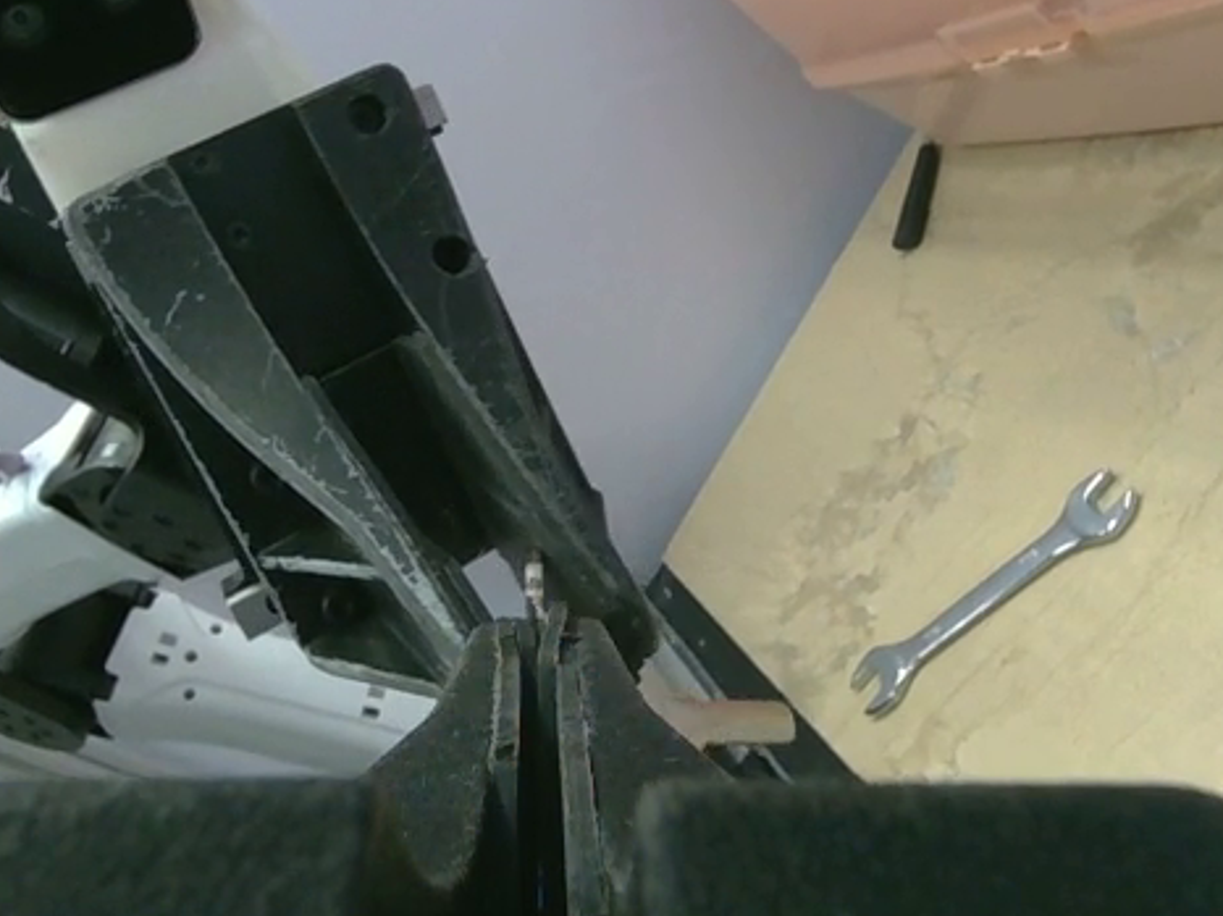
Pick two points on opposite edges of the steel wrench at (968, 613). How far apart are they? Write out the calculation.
Physical size ≈ 14.0 cm
Edge pixels: (877, 687), (1098, 510)
Size in pixels = √((1098 - 877)² + (687 - 510)²) = 283 px
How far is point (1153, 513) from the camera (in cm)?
48.0
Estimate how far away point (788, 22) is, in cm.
67.2
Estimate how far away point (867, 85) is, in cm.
67.5
